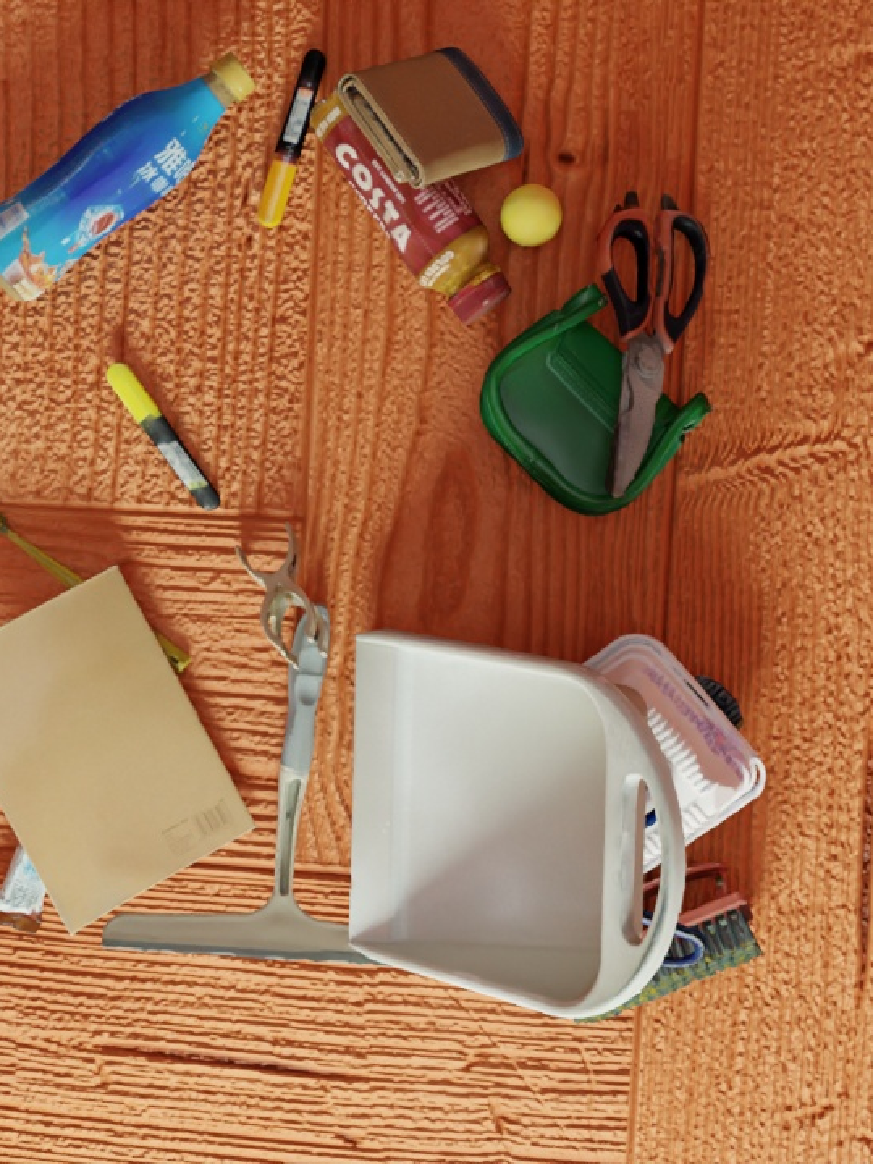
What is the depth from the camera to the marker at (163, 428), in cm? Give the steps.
Edges: (111, 363), (214, 509)
True span parallel to the image plane ≈ 12.5 cm
Span in the image = sqrt((214 - 111)^2 + (509 - 363)^2) = 179 px
Focal length ≈ 1480 px
Depth = focal length * true span / span in the image = 1480 * 12.5 / 179 = 103.4 cm
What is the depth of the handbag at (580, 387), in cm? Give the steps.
Edges: (517, 335), (656, 477)
True span parallel to the image plane ≈ 13.0 cm
Span in the image = sqrt((656 - 517)^2 + (477 - 335)^2) = 199 px
Depth = focal length * true span / span in the image = 1480 * 13.0 / 199 = 96.7 cm
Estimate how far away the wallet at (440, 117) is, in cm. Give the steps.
Edges: (337, 84), (521, 152)
True span parallel to the image plane ≈ 12.7 cm
Span in the image = sqrt((521 - 337)^2 + (152 - 84)^2) = 196 px
Depth = focal length * true span / span in the image = 1480 * 12.7 / 196 = 95.9 cm
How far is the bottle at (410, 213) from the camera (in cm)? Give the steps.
Edges: (337, 92), (491, 309)
True span parallel to the image plane ≈ 17.7 cm
Span in the image = sqrt((491 - 337)^2 + (309 - 92)^2) = 266 px
Depth = focal length * true span / span in the image = 1480 * 17.7 / 266 = 98.5 cm
